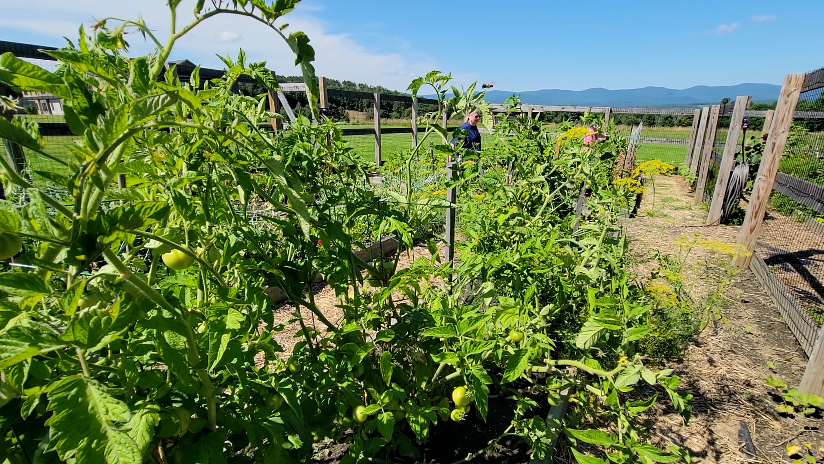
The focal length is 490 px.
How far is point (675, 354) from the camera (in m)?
2.81
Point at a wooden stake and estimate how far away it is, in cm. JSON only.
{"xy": [770, 168], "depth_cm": 361.9}
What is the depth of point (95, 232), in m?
1.48
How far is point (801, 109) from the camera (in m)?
3.59
